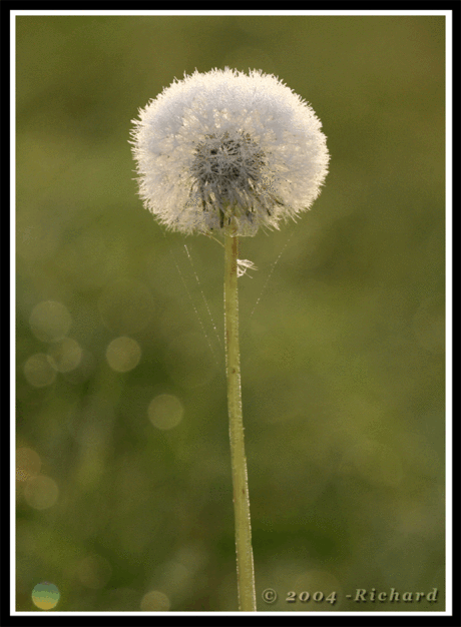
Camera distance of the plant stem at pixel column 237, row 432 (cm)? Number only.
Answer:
14.0
